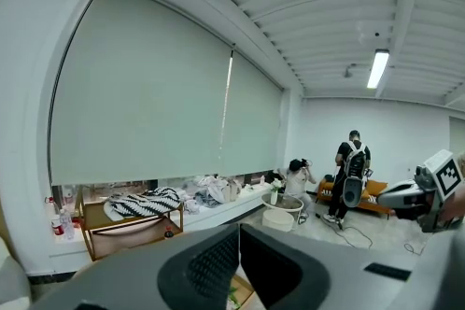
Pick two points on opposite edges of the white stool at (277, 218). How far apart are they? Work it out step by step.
Physical size ~ 43.8 cm
Edge pixels: (262, 215), (293, 223)
Size in pixels = sqrt((293 - 262)**2 + (223 - 215)**2) = 32 px
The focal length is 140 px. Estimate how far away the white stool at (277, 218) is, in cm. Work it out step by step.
Distance from the camera = focal length * physical size / size in pixels = 140 * 43.8 / 32 = 191.6 cm
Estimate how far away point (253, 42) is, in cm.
167.2
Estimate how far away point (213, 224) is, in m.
1.647
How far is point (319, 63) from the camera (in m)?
2.156
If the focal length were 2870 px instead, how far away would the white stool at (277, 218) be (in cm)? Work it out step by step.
Distance from the camera = focal length * physical size / size in pixels = 2870 * 43.8 / 32 = 3928.3 cm
